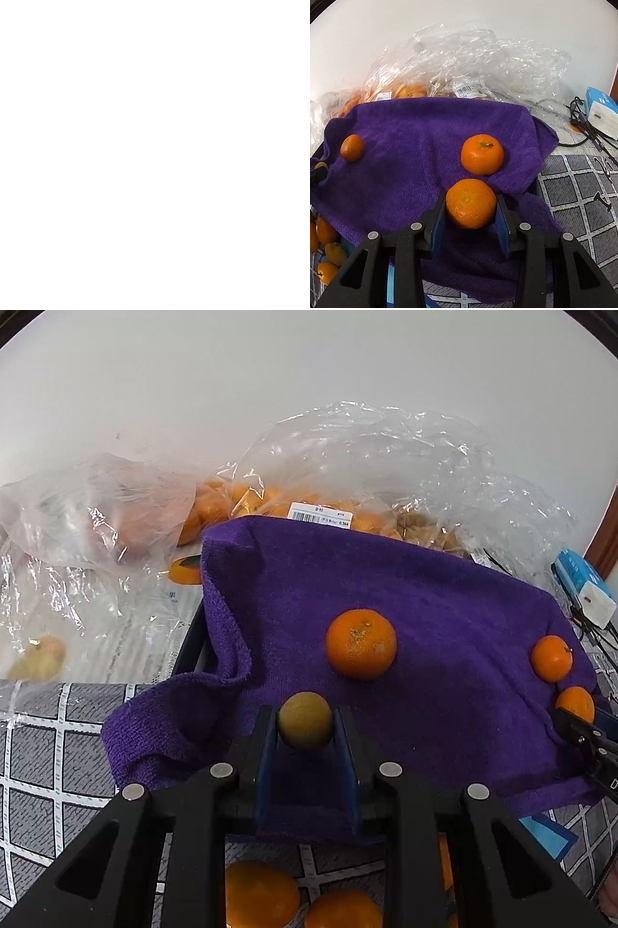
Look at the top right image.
The purple towel seen at (410, 122) appears at a camera distance of 0.22 metres.
The estimated depth of point (515, 152) from the camera is 0.15 metres.
The distance between the lens and point (379, 118) is 0.23 metres.
The estimated depth of the orange mandarin seen at (470, 206) from the camera is 0.10 metres.
The estimated depth of point (448, 90) from the camera is 0.22 metres.
The z-distance from the camera to point (353, 188) is 0.14 metres.
Of point (518, 177) and point (513, 148), the one sitting further away is point (513, 148).
The distance between the lens and point (369, 197) is 0.14 metres.
